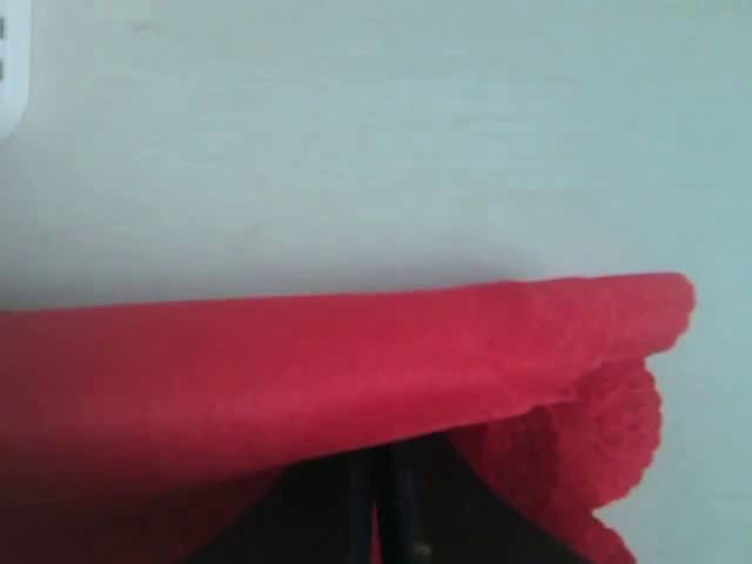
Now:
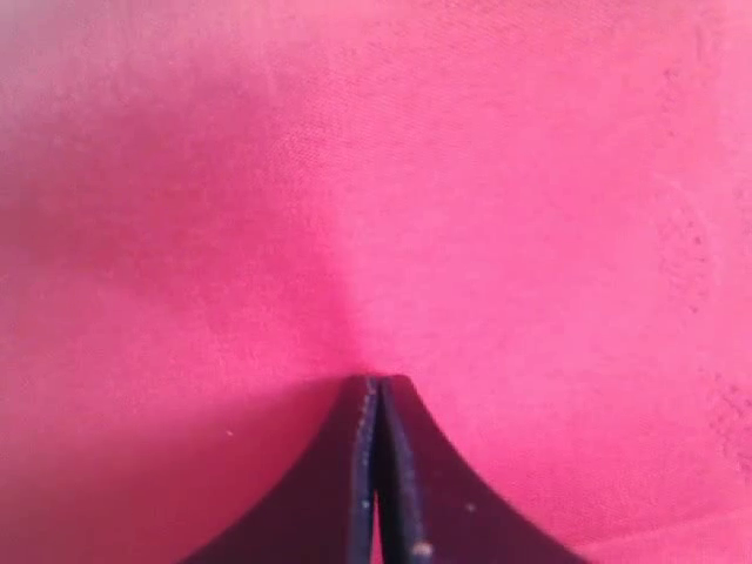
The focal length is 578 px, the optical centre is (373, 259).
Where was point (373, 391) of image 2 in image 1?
on the gripper
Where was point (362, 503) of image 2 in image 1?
on the gripper
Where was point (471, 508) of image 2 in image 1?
on the gripper
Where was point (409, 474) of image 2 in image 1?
on the gripper
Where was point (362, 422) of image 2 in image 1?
on the gripper
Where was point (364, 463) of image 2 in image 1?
on the gripper
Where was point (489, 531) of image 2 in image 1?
on the gripper
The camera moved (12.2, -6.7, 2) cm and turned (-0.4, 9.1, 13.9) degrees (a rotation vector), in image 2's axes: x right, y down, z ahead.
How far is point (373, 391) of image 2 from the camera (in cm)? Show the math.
Same point in image 1: it moves with the camera, so can't triangulate
Depth ≈ 10.8 cm
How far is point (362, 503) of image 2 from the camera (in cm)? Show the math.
Same point in image 1: it moves with the camera, so can't triangulate
Depth ≈ 7.5 cm
